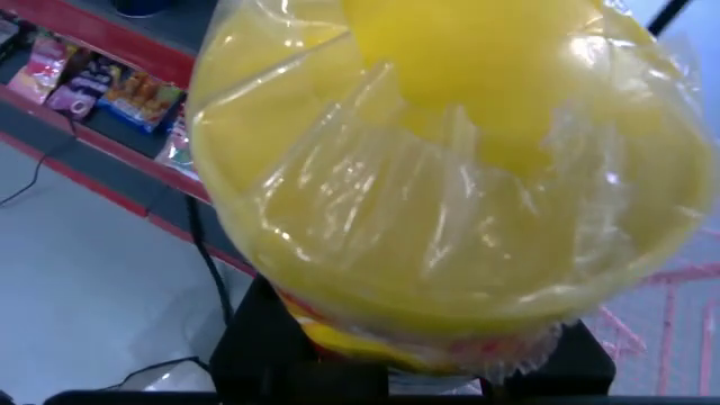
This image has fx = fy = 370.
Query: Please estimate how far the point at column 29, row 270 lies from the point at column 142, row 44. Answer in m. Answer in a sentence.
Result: The vector from the point at column 29, row 270 to the point at column 142, row 44 has a length of 1.186 meters.
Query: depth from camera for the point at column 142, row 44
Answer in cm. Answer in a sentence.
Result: The camera sees the point at column 142, row 44 at a depth of 39.0 centimeters.
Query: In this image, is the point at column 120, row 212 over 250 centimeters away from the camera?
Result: no
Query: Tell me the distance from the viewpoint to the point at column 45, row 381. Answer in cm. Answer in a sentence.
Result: The camera is separated from the point at column 45, row 381 by 103.1 centimeters.
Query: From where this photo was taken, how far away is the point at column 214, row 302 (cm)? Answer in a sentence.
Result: Measured from the camera, the point at column 214, row 302 is 113.4 centimeters away.
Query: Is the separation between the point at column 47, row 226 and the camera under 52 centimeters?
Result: no
